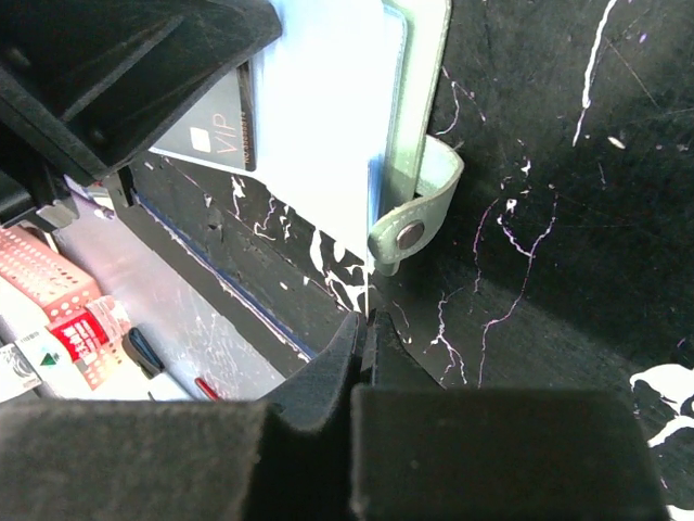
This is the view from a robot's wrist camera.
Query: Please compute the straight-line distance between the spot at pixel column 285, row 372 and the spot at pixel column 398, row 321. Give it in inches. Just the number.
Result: 6.2
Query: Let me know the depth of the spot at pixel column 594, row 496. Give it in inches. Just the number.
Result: 1.1
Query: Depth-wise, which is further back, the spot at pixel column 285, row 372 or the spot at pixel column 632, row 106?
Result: spot at pixel column 285, row 372
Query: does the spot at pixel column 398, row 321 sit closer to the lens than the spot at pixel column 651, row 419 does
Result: no
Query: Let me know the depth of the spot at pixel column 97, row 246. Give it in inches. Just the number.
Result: 24.2
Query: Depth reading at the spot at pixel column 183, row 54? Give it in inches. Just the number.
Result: 6.2
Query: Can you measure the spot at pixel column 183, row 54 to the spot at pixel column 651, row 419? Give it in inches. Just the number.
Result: 7.4
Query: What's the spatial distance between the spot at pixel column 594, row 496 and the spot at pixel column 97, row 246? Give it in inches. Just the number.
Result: 26.4
